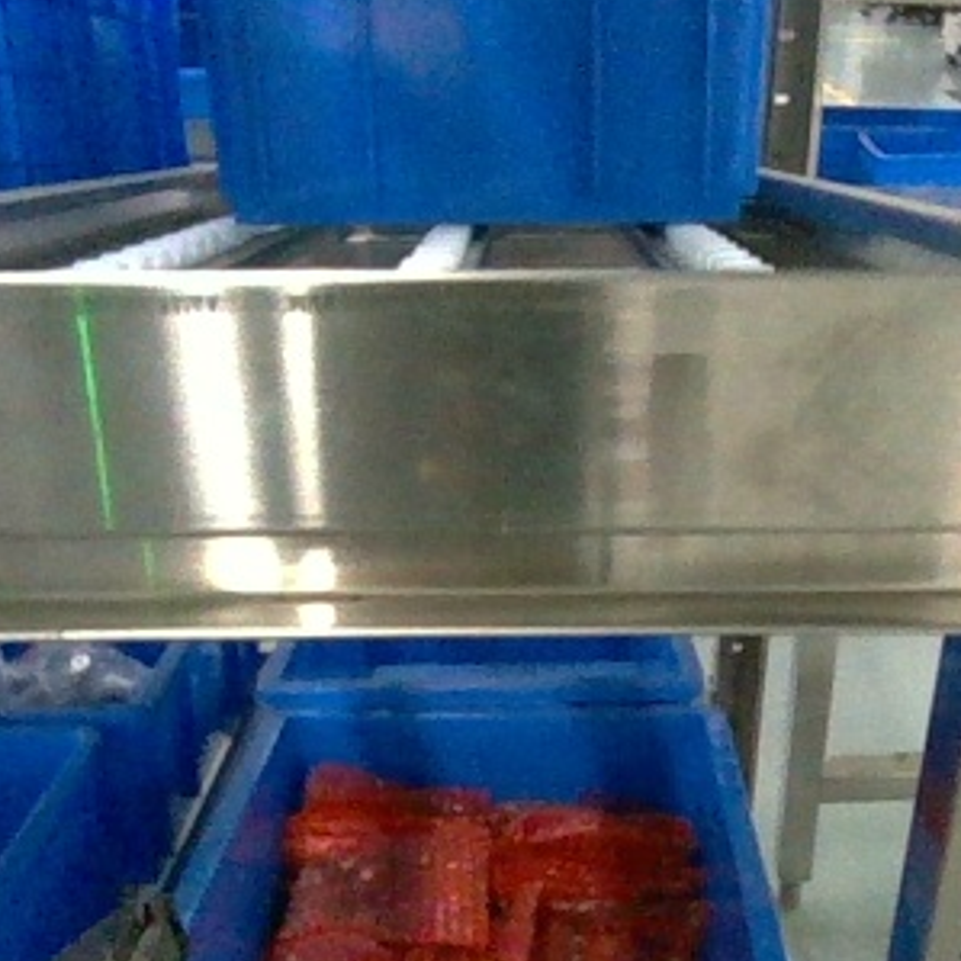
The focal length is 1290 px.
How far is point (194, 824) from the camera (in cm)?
113.0
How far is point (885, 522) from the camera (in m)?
0.348
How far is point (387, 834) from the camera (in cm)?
93.1
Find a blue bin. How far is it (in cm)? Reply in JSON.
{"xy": [335, 673], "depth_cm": 102.1}
